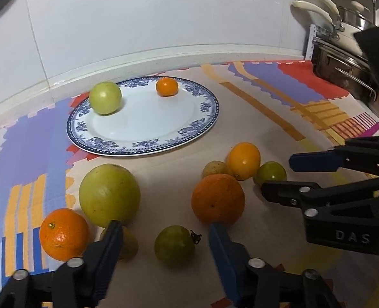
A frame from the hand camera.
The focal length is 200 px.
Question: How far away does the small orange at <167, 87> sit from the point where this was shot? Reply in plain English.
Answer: About 0.300 m.

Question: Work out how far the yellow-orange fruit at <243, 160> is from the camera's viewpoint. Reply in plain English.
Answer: Its depth is about 0.173 m.

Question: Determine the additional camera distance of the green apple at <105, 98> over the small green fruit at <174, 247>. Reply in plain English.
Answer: The green apple at <105, 98> is farther by 0.134 m.

